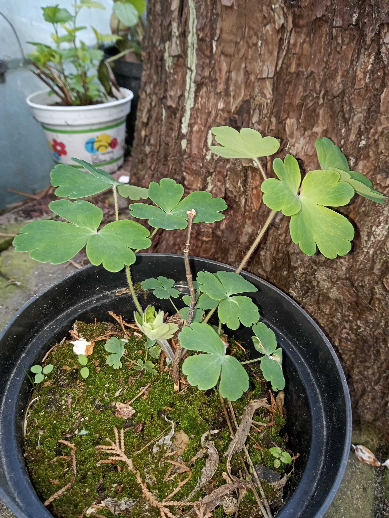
The light green leaf at 81,235 — depth?
Answer: 287 millimetres
The spot at pixel 142,407 — depth?
Answer: 340 millimetres
The green stripe on bucket at 85,130 — depth?
Answer: 611 millimetres
